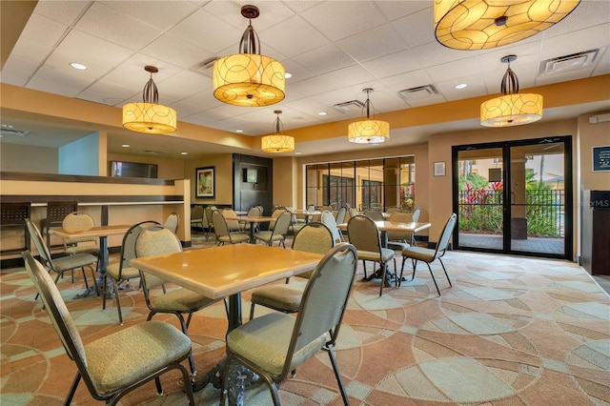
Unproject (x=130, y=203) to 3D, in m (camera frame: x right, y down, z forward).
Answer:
(-3.72, 0.01, 6.24)

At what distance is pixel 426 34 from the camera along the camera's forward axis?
3256 mm

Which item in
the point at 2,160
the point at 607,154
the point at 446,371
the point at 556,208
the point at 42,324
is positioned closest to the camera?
the point at 446,371

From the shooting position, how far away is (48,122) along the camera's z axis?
18.6ft

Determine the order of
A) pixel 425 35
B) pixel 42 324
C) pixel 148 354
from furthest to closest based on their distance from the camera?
pixel 425 35 → pixel 42 324 → pixel 148 354

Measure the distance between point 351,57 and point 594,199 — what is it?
4.20m

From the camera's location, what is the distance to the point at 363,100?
5.50m

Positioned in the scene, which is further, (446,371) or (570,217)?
(570,217)

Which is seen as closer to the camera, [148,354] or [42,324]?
[148,354]

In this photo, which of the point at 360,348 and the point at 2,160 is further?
the point at 2,160

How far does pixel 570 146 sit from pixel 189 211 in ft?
26.4

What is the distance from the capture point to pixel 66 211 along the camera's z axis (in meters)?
5.14

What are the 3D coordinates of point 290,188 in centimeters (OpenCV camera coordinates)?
(-52, -52, 1025)

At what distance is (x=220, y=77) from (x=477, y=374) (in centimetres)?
288

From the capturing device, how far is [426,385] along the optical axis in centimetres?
185

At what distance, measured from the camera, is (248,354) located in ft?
4.38

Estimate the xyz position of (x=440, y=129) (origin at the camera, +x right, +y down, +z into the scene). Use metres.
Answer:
(2.86, -1.56, 6.18)

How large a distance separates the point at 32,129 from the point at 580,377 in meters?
9.62

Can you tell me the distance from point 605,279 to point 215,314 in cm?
527

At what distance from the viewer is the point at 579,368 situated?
2.02m

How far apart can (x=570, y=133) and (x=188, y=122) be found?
788 cm

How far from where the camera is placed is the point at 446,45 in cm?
204

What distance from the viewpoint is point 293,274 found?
5.25ft
